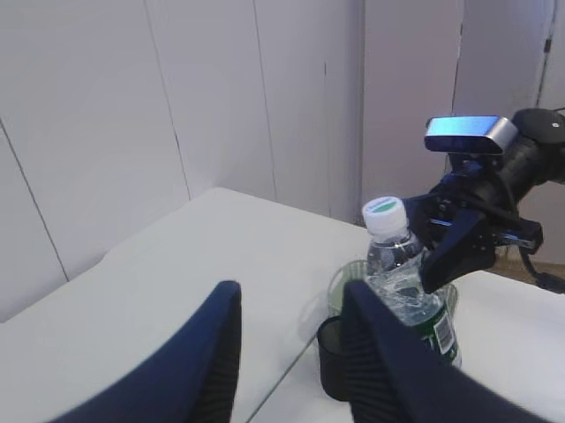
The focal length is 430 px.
what's the forward distance to the bottle @ <402, 274> from the fingertips along the tool axis -> 0.216 m.
Which way should I jog the tool to line it up with the bottle @ <402, 274>, left or right? -> Right.
